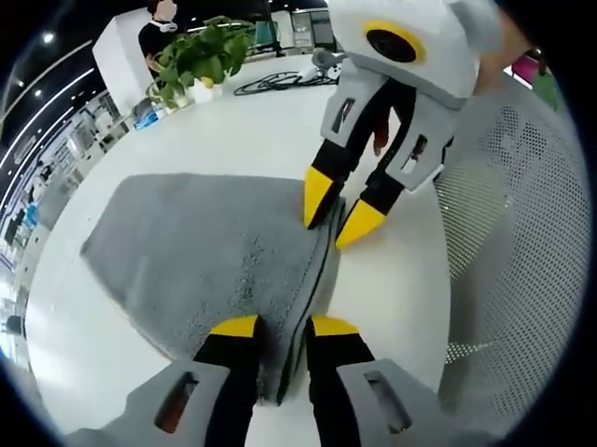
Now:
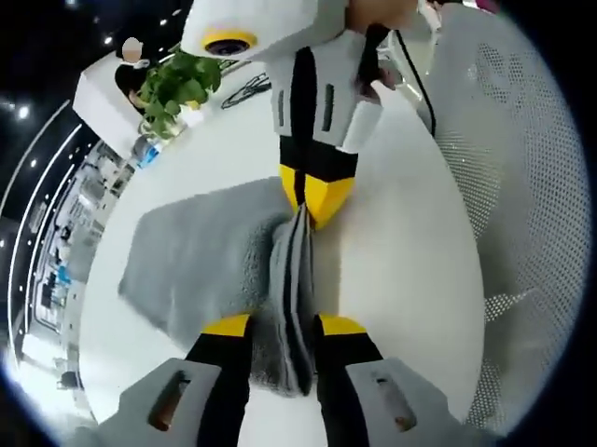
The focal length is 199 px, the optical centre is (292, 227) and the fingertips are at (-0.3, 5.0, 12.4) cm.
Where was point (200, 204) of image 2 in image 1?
[195, 183]
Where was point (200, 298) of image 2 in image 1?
[175, 281]
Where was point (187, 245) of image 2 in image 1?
[173, 221]
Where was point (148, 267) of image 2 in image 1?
[121, 233]
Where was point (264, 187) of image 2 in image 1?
[278, 187]
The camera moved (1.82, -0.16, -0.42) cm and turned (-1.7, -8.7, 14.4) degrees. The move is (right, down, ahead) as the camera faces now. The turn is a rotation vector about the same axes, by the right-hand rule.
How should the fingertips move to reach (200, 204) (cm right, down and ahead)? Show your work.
In image 1: (195, 183)
Lens distortion: too large to triangulate
Estimated depth ≈ 23.0 cm
Right of the camera ≈ -11.7 cm
Down from the camera ≈ -2.9 cm
From the fingertips = (right, down, depth) − fingertips = (-11.7, -2.9, 23.0) − (-0.3, 5.0, 12.4) = (-11.4, -7.9, 10.6) cm
Would the fingertips close on that exact spot? no
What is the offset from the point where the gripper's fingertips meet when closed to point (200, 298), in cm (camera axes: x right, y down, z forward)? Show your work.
In image 1: (175, 281)
Lens distortion: too large to triangulate
Estimated depth ≈ 15.8 cm
Right of the camera ≈ -8.4 cm
Down from the camera ≈ 6.5 cm
From the fingertips = (right, down, depth) − fingertips = (-8.4, 6.5, 15.8) − (-0.3, 5.0, 12.4) = (-8.1, 1.5, 3.4) cm
Would the fingertips close on that exact spot? no
